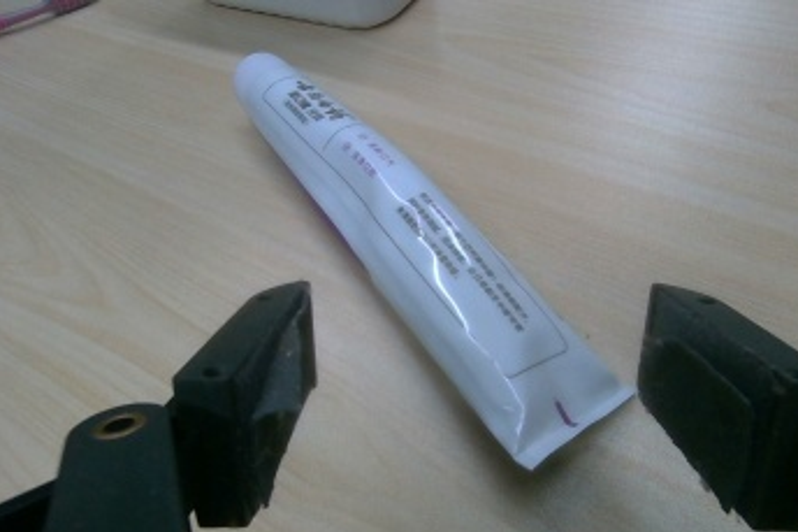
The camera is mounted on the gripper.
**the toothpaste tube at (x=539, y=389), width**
Around 3.1 centimeters, I'd say.

